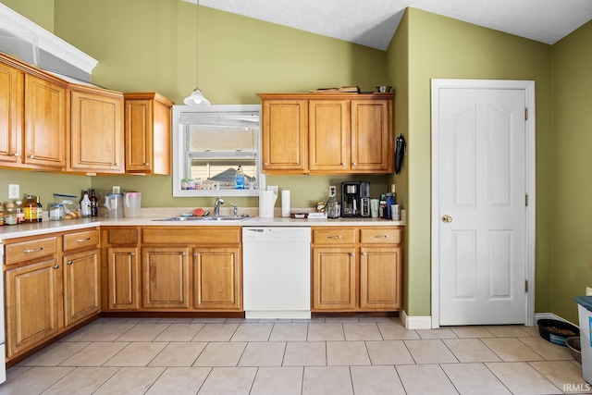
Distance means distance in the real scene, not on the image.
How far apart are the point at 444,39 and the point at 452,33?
0.29ft

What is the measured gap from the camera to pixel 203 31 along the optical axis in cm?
345

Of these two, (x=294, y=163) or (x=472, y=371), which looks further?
(x=294, y=163)

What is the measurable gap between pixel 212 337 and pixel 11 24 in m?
3.13

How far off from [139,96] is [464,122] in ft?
10.1

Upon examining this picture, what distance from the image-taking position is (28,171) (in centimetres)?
287

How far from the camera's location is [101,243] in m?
2.87

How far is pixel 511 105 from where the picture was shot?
271 cm

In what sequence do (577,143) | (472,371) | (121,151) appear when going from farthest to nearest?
1. (121,151)
2. (577,143)
3. (472,371)

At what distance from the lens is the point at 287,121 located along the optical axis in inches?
122

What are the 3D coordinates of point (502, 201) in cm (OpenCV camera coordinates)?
(180, 3, 271)

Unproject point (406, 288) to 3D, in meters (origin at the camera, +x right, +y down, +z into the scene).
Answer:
(0.98, 0.80, 2.75)

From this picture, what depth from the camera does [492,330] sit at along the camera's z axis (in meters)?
2.65

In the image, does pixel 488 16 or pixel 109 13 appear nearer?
pixel 488 16

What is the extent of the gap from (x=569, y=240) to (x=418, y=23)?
2.22m

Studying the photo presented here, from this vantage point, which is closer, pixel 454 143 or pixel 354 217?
pixel 454 143

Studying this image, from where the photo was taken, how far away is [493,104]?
2697mm

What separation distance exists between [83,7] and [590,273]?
17.9 feet

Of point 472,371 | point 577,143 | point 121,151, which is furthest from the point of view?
point 121,151

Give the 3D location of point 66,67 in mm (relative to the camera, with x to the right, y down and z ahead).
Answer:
(-2387, -1345, 3229)

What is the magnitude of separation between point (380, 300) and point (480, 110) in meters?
1.89

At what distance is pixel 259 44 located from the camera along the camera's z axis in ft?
11.3

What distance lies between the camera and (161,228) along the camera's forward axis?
2.87 m
